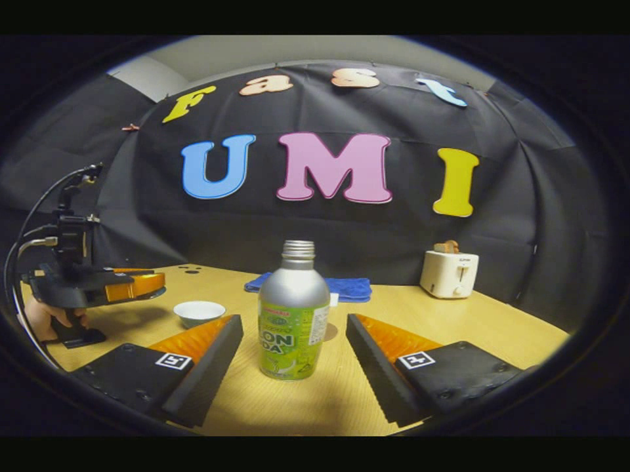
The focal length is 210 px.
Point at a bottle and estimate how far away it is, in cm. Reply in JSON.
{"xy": [294, 297], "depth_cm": 16.1}
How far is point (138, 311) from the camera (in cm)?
31.0
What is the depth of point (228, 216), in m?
0.70
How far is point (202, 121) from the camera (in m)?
0.64
